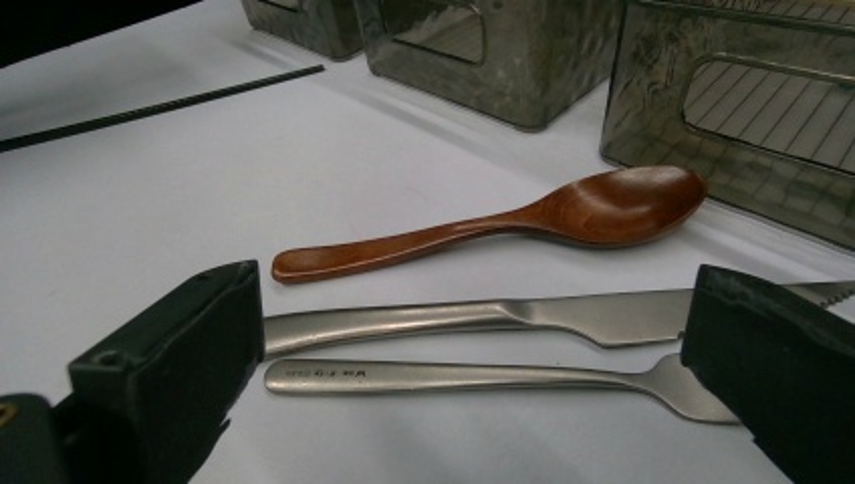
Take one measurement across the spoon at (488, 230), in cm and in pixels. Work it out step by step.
Actual size ≈ 18.0 cm
Edge pixels: (273, 266), (705, 194)
Size in the image = sqrt((705 - 273)^2 + (266 - 194)^2) = 438 px
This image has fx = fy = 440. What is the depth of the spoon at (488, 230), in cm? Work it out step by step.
Depth = focal length * actual size / size in the image = 440 * 18.0 / 438 = 18.1 cm
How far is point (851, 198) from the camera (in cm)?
15.3
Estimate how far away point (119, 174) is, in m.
0.272
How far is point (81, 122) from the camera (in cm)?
32.9
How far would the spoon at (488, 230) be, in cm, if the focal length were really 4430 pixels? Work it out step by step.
Depth = focal length * actual size / size in the image = 4430 * 18.0 / 438 = 182.1 cm
